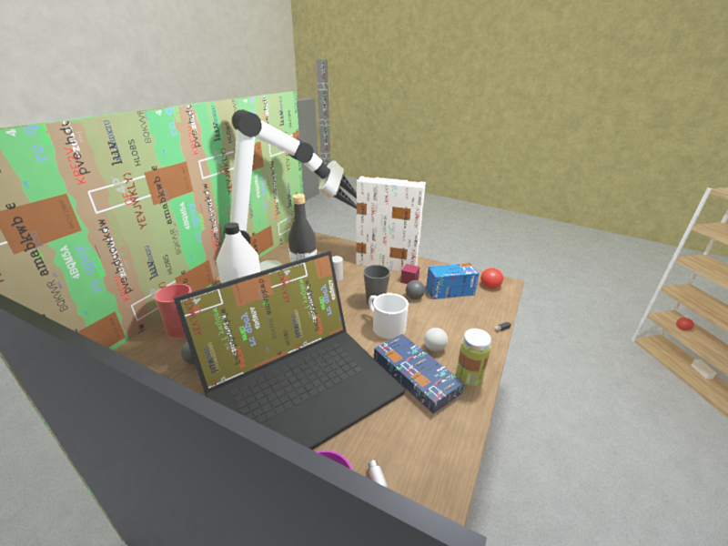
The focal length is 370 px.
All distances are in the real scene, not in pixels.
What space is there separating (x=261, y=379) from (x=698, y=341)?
1.867 m

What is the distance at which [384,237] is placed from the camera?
118.7cm

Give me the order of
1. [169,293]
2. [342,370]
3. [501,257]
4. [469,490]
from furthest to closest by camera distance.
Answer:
[501,257]
[169,293]
[342,370]
[469,490]

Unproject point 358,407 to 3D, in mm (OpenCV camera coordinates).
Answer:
(-10, 270, 745)

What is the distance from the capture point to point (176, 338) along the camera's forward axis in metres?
0.934

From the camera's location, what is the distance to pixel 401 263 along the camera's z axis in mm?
1216

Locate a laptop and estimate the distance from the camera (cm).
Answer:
(284,351), 85.5 cm

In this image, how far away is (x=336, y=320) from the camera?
3.027ft

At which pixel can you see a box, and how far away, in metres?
[419, 372], 0.797 metres

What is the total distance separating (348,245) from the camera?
1.396 metres

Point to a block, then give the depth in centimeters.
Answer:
[409,273], 114.2 centimeters

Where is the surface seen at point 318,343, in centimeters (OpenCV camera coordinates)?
(-11.2, 17.2, 90.3)

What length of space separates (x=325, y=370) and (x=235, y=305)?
243 mm

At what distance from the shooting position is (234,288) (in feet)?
2.519

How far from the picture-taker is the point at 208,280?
111.5 cm

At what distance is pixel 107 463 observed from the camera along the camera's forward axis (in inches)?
28.03

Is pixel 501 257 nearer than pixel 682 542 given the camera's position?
No

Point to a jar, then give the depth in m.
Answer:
(473, 357), 0.763 m

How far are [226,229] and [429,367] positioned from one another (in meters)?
0.523

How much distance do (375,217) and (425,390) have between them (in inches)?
23.14
